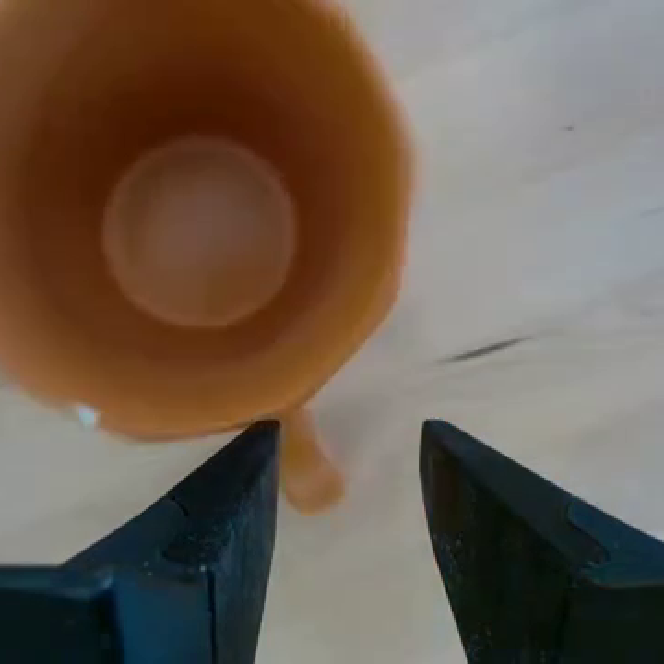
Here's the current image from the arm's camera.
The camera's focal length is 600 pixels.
Query: Does the orange-red mug sit on the left-hand side of the gripper in this picture?
Result: yes
Query: Along the direction of approach, how far does the orange-red mug lie ahead of the tips? (Unit: centimetres) Tell me briefly.
Result: 9.9 cm along the approach axis.
Query: What do the fingertips have to move, sideways, up/down and forward/back, to reach the handle? (Unit: centimetres) Reply in plain English.
Result: 0.4 cm left, 6.1 cm down and 8.5 cm forward, relative to the hand.
